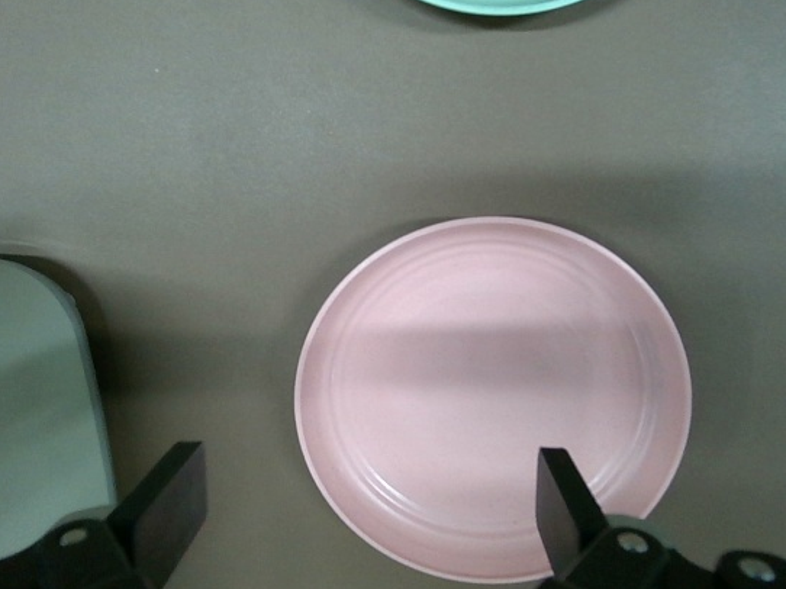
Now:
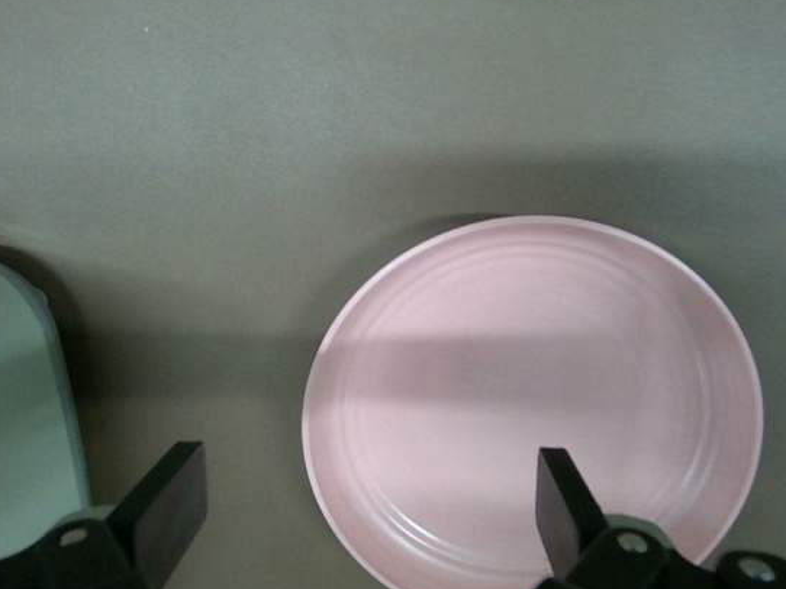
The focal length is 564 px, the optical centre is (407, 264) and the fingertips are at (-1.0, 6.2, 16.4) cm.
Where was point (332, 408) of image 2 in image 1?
[321, 391]
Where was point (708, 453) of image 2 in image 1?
[649, 424]
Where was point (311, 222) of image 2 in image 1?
[298, 229]
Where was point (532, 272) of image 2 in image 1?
[490, 266]
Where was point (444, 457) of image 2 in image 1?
[422, 434]
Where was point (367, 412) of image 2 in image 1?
[352, 395]
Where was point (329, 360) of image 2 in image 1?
[316, 348]
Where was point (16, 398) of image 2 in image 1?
[52, 388]
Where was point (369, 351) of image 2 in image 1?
[351, 340]
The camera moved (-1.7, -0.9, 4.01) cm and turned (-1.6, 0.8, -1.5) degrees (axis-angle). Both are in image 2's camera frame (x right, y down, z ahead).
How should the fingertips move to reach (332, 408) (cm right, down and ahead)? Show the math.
Match in image 1: (321, 391)
Lens distortion: small
Corrected for the turn = (321, 391) rotated by (1.6, -0.8, 1.5) degrees = (310, 372)
Shift in y = 372 - 408 = -36 px
Pixels from centre = 372 - 264 = 108 px
Depth = (focal length * move down - pixels from centre * move ahead) / shift = (564 * (-0.9) - 108 * 4.01) / (-36) = (-507.6 - 433.08) / (-36) = -940.68 / (-36) = 26.1 cm
Right of the camera = (x - centre x) * depth / focal length = (332 - 407) * 26.1 / 564 = -3.5 cm
Down from the camera = (y - centre y) * depth / focal length = (408 - 264) * 26.1 / 564 = 6.7 cm
From the fingertips = (right, down, depth) - fingertips = (-3.5, 6.7, 26.1) - (-1.0, 6.2, 16.4) = (-2.5, 0.5, 9.7) cm
Between the fingers? no
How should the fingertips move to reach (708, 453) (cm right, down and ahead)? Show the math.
Match in image 1: (649, 424)
Lens distortion: small
Corrected for the turn = (649, 424) rotated by (1.6, -0.8, 1.5) degrees = (634, 412)
Shift in x = 634 - 708 = -74 px
Pixels from centre = 634 - 407 = 227 px
Depth = (focal length * move right - pixels from centre * move ahead) / shift = (564 * (-1.7) - 227 * 4.01) / (-74) = (-958.8 - 910.27) / (-74) = -1869.07 / (-74) = 25.3 cm
Right of the camera ~ 13.6 cm
Down from the camera ~ 8.6 cm
From the fingertips = (right, down, depth) - fingertips = (13.6, 8.6, 25.3) - (-1.0, 6.2, 16.4) = (14.6, 2.4, 8.9) cm
Between the fingers? no
